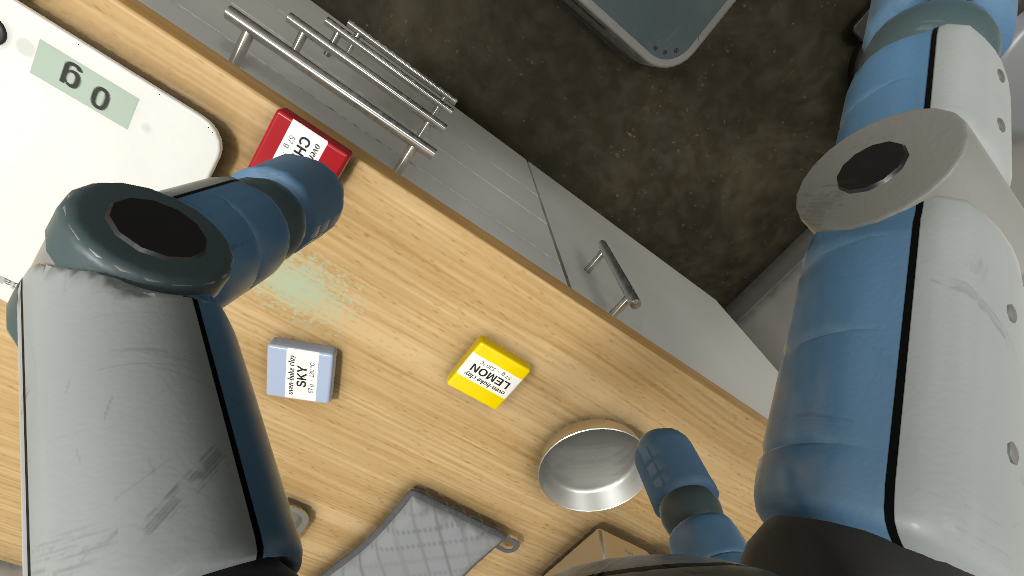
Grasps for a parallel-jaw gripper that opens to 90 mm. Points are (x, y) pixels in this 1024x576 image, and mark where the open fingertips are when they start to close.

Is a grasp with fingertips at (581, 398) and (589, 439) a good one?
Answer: Yes

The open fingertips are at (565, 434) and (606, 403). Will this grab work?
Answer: No

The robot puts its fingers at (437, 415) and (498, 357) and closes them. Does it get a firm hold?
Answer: No

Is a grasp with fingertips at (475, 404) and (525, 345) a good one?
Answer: Yes

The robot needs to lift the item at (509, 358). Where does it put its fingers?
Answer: [[453, 349], [521, 388]]

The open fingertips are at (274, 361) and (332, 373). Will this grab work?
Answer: No

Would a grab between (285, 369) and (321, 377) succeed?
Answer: No

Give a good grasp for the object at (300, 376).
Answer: [[259, 360], [347, 374]]

